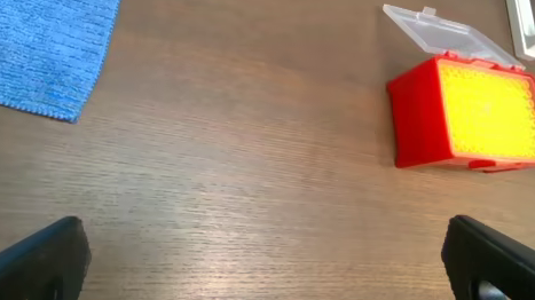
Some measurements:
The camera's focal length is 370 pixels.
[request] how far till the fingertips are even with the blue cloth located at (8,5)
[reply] Around 16.3 centimeters to go.
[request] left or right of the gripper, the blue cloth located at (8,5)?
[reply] My answer: left.
